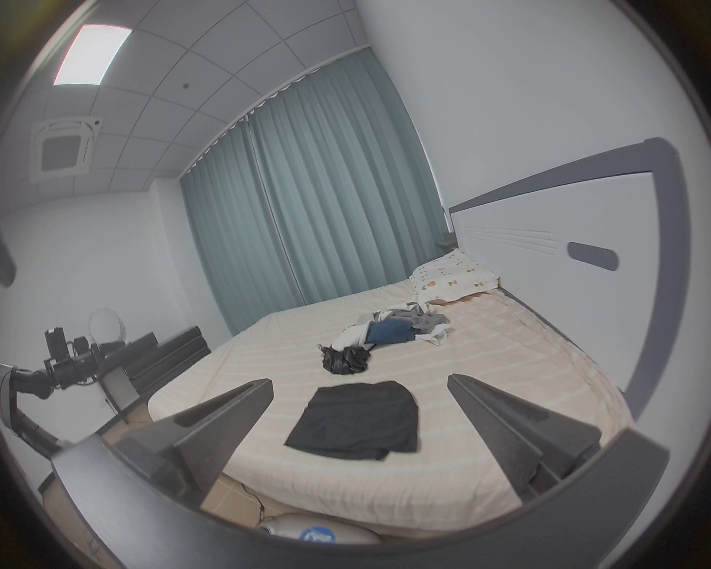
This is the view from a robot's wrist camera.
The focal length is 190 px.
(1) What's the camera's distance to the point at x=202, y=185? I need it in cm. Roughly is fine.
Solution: Approximately 213 centimetres
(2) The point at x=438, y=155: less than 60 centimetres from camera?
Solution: No
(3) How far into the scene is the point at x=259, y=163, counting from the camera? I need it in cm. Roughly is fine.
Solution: Approximately 185 centimetres
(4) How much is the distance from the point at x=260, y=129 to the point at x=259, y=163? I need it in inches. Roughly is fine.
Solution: Approximately 17 inches
